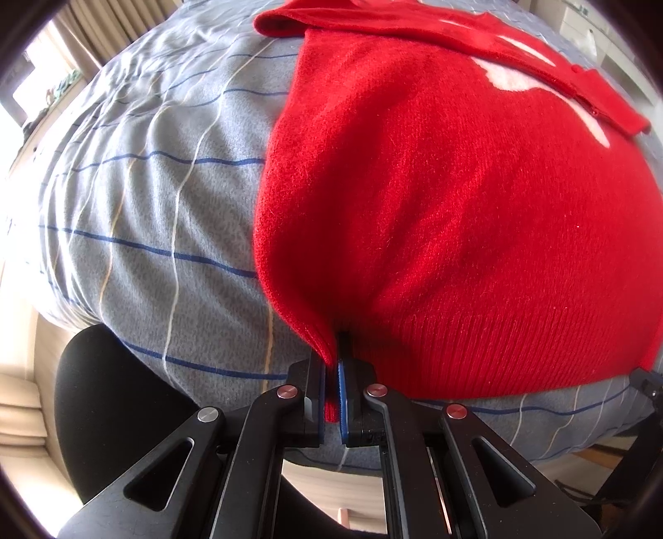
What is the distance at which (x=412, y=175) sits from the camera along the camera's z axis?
0.286 feet

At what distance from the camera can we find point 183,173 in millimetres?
102

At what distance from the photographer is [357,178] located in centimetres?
9.2

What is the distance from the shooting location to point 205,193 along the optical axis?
0.100 metres

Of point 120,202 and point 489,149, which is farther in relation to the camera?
point 120,202

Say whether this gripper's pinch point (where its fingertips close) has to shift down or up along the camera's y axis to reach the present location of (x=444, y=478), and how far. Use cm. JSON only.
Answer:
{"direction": "down", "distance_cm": 2.5}

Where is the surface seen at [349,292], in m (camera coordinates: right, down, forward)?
(0.008, 0.006, 0.097)

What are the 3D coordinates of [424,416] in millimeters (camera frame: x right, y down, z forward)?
(31, 46, 70)

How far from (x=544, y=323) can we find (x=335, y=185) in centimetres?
10.7

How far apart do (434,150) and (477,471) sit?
0.108m

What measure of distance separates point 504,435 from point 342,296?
0.113 m

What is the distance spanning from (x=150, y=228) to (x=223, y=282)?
4.9 cm

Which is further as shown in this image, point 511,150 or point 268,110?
point 268,110

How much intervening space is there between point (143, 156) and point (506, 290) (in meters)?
0.194

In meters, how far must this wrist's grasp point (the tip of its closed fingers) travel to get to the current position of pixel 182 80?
0.233

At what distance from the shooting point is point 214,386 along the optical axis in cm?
9.7

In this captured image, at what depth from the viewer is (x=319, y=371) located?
3.49 inches

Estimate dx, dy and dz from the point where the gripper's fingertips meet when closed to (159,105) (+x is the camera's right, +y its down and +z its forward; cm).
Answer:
(-13.1, -16.7, 0.3)

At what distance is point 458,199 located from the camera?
0.276ft

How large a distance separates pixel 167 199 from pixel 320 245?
78mm

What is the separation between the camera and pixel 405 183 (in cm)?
8.8

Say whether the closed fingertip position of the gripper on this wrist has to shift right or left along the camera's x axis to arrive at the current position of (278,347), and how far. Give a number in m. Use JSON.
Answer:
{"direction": "left", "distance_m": 0.019}

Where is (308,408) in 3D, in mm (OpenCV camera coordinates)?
(-6, 41, 72)

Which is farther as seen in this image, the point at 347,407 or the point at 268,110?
the point at 268,110

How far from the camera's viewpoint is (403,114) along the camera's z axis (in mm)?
90
